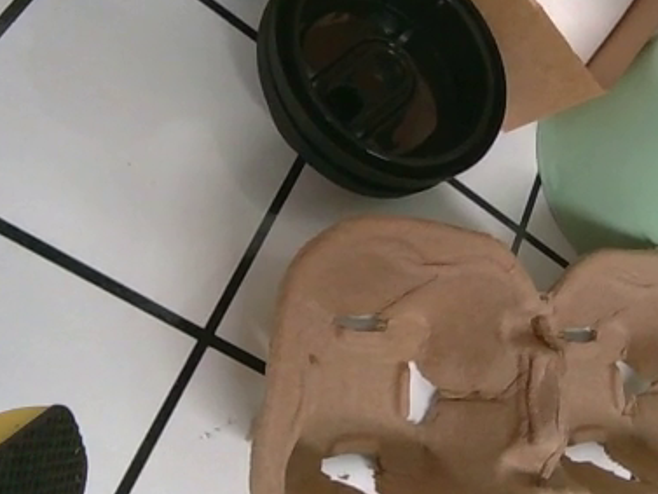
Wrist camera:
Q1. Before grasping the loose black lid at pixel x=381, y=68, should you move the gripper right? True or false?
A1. false

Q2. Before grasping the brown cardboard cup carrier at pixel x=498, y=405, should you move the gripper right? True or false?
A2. true

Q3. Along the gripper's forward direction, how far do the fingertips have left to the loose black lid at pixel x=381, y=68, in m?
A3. approximately 0.173 meters

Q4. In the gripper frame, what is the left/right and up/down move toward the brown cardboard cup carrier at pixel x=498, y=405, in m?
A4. 0.030 meters to the right, 0.101 meters down

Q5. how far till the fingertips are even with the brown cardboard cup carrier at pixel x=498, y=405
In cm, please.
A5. approximately 11.3 centimeters

